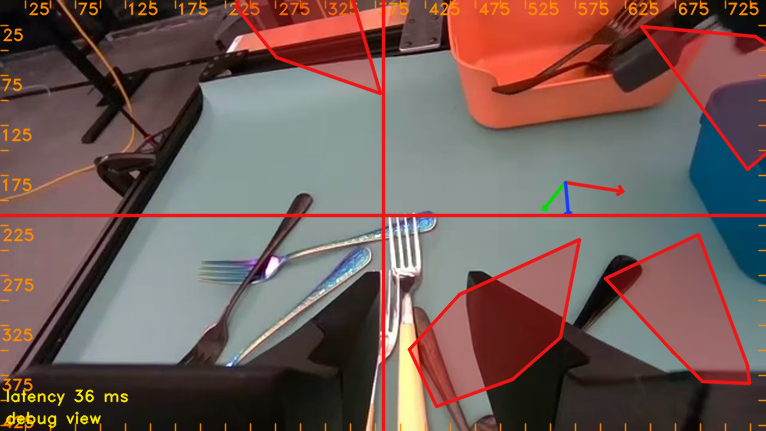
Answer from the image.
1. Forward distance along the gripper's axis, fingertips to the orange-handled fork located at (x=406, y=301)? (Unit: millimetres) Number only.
153
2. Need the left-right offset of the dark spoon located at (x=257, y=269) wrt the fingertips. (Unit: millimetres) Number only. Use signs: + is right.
-122
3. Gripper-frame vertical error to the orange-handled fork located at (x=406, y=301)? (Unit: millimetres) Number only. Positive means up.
-99
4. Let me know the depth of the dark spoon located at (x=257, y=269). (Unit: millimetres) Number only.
335
